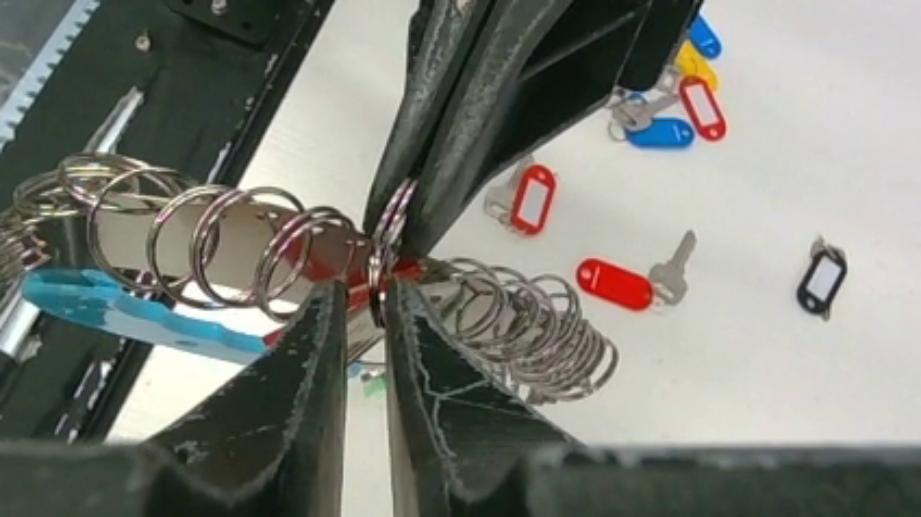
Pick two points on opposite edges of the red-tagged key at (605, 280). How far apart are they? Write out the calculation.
Physical size ~ 4.7 cm
Edges: (579, 270), (652, 298)
Size in the image = sqrt((652 - 579)**2 + (298 - 270)**2) = 78 px
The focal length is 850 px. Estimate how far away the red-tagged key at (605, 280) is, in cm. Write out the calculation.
Depth = focal length * physical size / size in the image = 850 * 4.7 / 78 = 51.2 cm
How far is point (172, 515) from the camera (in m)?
0.039
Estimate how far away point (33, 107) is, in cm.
48.9
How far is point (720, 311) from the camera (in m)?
0.518
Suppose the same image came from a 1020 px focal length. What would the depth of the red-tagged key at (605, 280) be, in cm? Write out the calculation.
Depth = focal length * physical size / size in the image = 1020 * 4.7 / 78 = 61.5 cm
